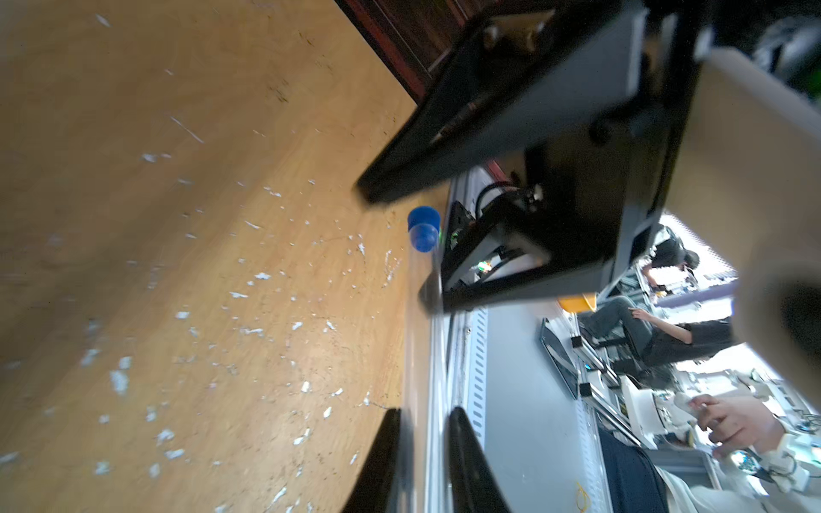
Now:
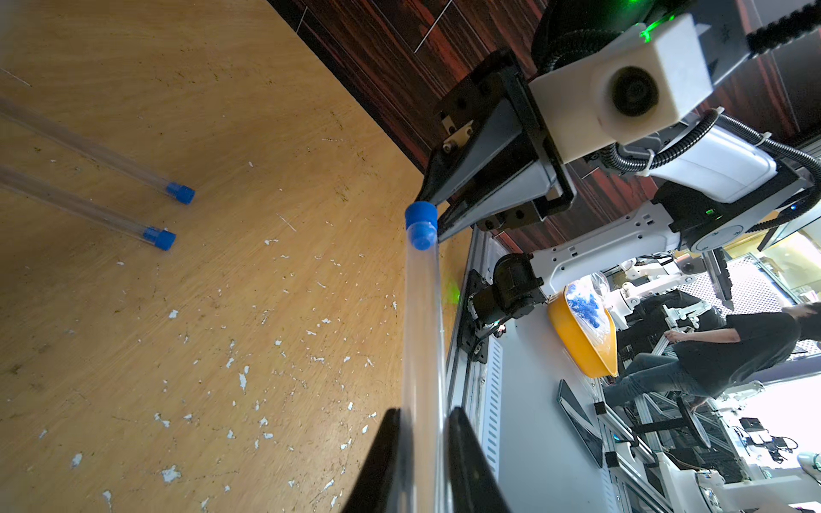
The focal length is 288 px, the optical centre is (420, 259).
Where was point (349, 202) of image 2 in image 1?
[290, 104]
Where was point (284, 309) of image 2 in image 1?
[189, 264]
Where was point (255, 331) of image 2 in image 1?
[135, 303]
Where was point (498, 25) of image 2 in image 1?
out of view
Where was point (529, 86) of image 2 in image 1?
moved
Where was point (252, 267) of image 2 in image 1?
[120, 199]
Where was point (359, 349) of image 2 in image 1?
[315, 311]
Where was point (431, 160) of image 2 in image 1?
moved
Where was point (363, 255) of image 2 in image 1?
[315, 181]
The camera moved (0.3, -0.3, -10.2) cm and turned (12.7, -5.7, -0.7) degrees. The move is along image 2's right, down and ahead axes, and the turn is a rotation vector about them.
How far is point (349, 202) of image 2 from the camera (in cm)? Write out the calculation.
Match in image 1: (290, 104)
Lens distortion: small, but non-square pixels can throw off triangulation
Depth by eye ≈ 48.2 cm
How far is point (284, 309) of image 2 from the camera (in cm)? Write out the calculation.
Match in image 1: (189, 264)
Lens distortion: small
Corrected for the turn = (189, 264) rotated by (-12.7, 5.7, 0.7) degrees = (227, 324)
Disparity in x = 227 - 284 = -57 px
Pixels from centre = 227 - 420 = -193 px
Depth = (focal length · move right - pixels from centre · move ahead) / disparity = (288 · 0.3 - (-193) · (-10.2)) / (-57) = (86.4 - 1968.6) / (-57) = -1882.2 / (-57) = 33.0 cm
